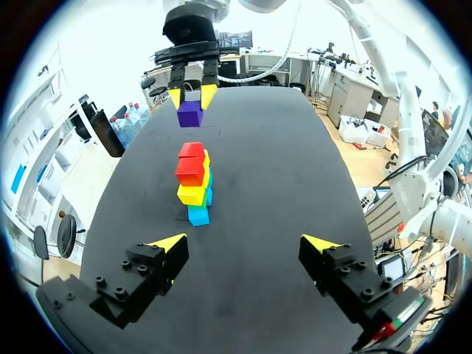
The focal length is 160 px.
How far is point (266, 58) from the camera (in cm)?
209.1
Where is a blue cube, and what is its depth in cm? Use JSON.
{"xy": [199, 217], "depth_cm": 24.9}
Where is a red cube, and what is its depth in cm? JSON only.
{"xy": [190, 169], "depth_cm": 19.5}
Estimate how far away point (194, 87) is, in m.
1.487
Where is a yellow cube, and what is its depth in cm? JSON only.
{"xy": [190, 195], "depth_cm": 20.6}
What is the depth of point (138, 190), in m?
0.322
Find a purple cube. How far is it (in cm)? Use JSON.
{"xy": [189, 113], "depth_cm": 19.0}
